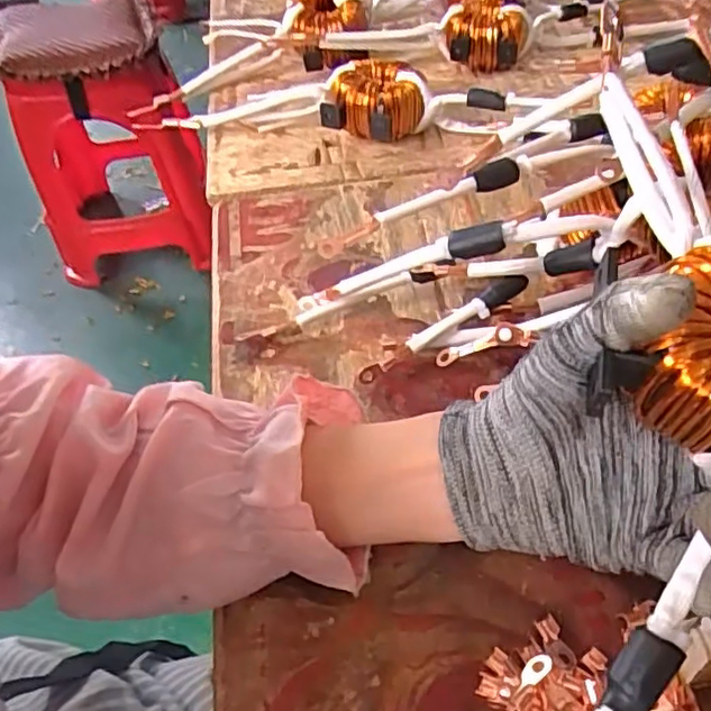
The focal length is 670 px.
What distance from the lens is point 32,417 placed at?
1.018 ft

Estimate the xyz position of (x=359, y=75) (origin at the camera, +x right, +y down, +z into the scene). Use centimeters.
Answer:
(0.9, -23.4, 59.1)

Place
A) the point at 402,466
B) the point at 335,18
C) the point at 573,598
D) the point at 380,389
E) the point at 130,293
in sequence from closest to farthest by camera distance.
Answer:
the point at 402,466
the point at 573,598
the point at 380,389
the point at 335,18
the point at 130,293

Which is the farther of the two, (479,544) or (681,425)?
(479,544)

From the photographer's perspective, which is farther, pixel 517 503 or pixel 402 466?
pixel 402 466

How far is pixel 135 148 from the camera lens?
5.926 feet

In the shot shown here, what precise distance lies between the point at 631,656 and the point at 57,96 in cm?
143.0

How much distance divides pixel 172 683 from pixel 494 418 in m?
0.287

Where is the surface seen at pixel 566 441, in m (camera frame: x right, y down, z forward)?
(0.082, 0.034, 0.250)

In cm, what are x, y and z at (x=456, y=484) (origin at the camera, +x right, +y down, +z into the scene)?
(4.2, 5.3, 26.8)

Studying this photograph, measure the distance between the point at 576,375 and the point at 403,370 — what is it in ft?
0.633

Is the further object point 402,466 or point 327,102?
point 327,102

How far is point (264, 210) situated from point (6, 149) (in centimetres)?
196.0

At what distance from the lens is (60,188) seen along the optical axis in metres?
1.470

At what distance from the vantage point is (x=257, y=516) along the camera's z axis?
11.66 inches

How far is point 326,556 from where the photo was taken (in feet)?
0.973

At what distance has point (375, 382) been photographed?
42.5 cm

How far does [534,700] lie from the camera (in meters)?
0.278

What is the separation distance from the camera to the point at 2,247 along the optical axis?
183.9cm

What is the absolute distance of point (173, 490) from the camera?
0.306 m

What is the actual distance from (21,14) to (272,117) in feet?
3.706

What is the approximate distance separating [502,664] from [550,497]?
0.095 metres

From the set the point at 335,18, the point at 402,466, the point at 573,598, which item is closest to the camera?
the point at 402,466
